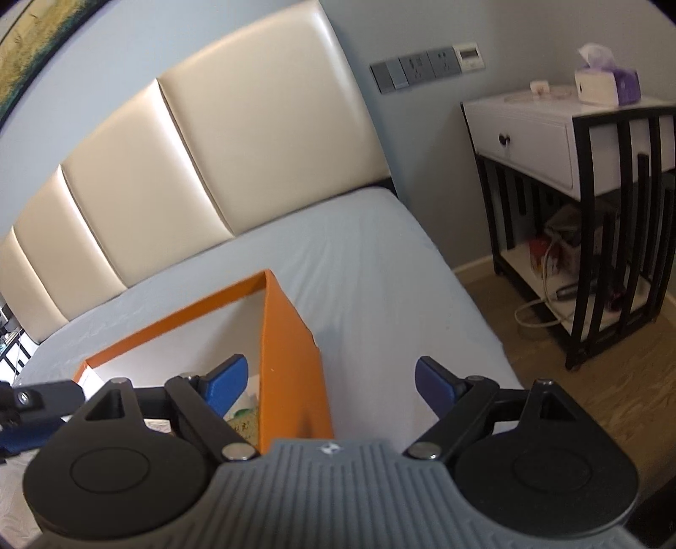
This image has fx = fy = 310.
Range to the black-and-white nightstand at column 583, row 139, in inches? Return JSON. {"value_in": 13.4}
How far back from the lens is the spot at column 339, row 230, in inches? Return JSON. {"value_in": 24.5}
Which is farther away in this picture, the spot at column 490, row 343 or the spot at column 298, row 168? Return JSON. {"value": "spot at column 298, row 168"}
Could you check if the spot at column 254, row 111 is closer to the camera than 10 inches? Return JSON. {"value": false}
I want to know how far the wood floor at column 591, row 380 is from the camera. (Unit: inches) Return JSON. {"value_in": 22.4}
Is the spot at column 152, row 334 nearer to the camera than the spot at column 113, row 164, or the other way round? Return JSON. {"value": "spot at column 152, row 334"}
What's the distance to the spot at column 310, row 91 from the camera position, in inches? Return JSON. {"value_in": 26.3}
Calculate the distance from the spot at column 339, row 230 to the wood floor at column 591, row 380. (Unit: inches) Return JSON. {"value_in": 29.0}
